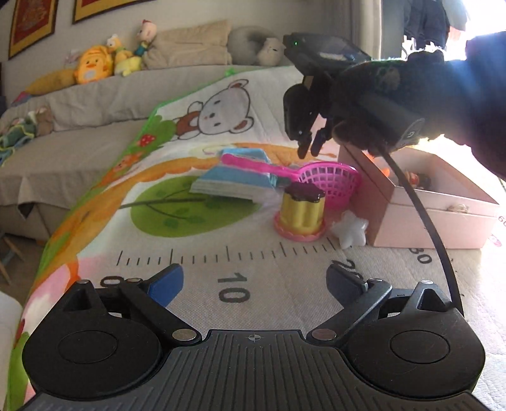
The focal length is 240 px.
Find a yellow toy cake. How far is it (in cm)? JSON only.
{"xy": [300, 210], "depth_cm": 22.1}
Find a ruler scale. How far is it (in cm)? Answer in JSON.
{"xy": [234, 289], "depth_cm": 17.4}
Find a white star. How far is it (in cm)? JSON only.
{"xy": [349, 232], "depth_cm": 21.5}
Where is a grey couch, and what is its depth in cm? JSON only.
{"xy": [95, 104], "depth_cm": 104.8}
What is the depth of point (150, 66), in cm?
99.9
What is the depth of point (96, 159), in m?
0.64
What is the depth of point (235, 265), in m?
0.20
